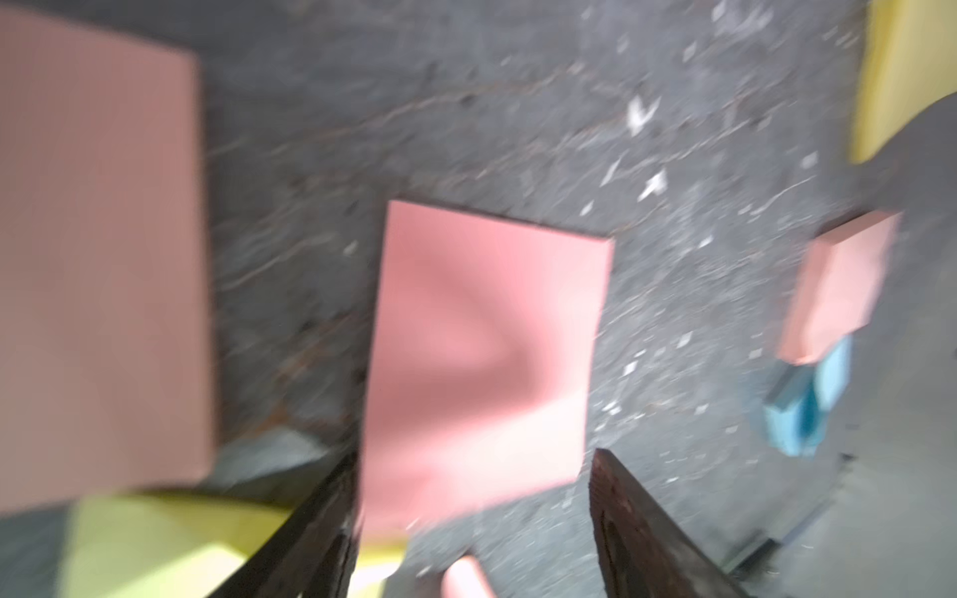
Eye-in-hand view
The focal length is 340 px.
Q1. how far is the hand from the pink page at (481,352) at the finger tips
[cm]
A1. 3.2 centimetres

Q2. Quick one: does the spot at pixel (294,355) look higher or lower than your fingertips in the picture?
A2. higher

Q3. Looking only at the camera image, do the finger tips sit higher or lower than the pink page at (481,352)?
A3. lower

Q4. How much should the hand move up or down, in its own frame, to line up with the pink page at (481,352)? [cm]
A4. up: 2.7 centimetres

